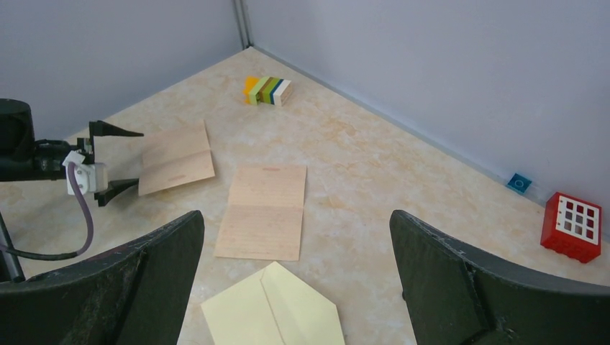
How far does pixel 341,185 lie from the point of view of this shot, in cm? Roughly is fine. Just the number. 59
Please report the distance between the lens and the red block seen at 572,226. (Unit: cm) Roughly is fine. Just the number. 48
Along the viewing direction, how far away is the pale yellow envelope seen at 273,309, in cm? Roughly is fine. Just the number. 45
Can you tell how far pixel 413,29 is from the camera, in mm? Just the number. 571
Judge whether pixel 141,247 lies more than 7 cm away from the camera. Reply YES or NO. YES
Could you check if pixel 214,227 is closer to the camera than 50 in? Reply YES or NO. YES
